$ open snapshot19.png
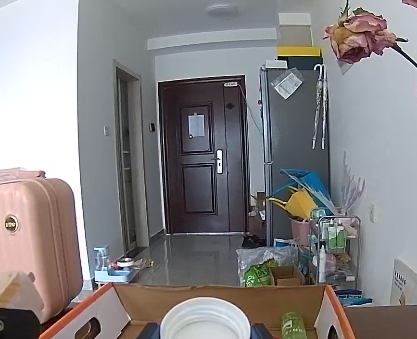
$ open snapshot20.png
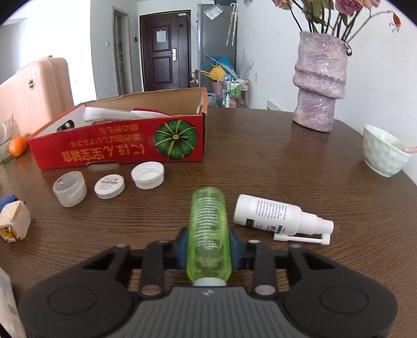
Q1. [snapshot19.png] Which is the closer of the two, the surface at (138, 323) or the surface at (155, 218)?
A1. the surface at (138, 323)

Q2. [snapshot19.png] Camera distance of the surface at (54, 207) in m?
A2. 0.5 metres

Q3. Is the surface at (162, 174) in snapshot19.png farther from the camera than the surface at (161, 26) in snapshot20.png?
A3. yes

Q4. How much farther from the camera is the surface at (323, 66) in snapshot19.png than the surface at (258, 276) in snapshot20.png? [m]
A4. 2.8 metres

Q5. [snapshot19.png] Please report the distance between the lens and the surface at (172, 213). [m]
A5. 4.9 metres

